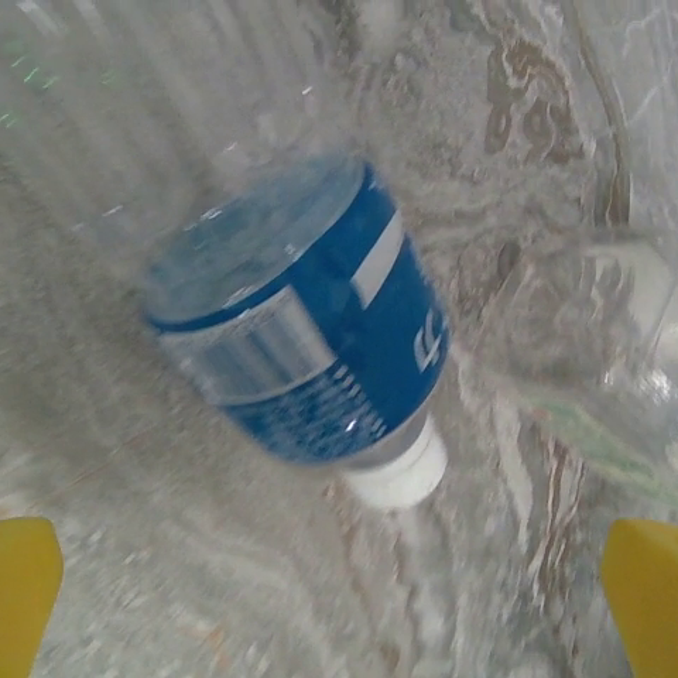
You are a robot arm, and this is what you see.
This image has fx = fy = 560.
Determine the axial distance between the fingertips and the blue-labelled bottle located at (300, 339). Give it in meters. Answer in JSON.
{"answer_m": 0.022}
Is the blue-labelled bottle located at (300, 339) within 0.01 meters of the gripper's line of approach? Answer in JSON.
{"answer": false}
